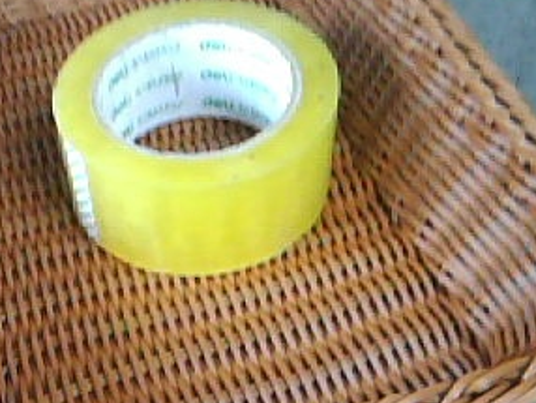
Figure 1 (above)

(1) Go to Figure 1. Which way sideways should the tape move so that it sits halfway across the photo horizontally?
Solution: Right
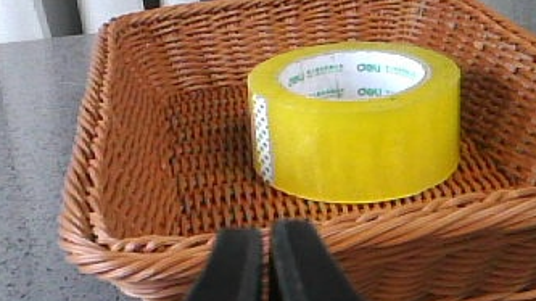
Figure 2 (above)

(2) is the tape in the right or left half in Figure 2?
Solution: Right
